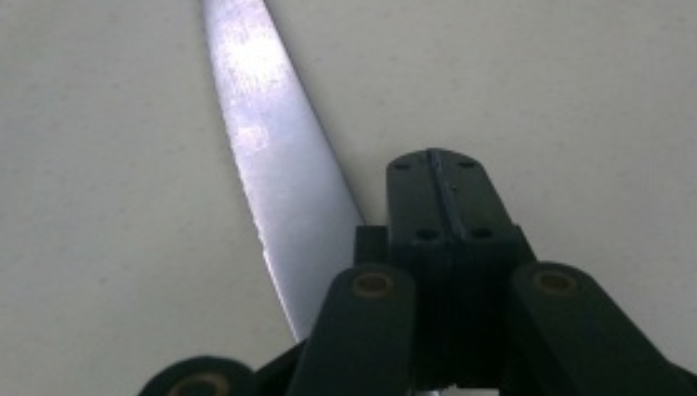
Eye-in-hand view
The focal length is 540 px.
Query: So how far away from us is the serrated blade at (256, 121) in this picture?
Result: 9.6cm
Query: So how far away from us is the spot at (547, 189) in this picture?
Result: 11.7cm
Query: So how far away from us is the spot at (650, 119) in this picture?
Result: 11.8cm
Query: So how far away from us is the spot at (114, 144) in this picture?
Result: 11.4cm
